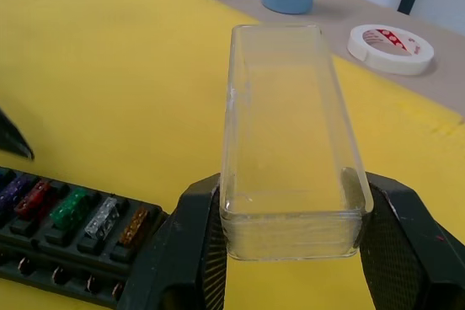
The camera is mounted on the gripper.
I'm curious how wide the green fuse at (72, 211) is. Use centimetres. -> 1.2 centimetres.
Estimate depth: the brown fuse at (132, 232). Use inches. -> 6.0 inches.
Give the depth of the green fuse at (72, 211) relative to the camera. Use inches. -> 6.0 inches.
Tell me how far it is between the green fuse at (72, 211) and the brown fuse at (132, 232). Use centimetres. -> 3.0 centimetres.
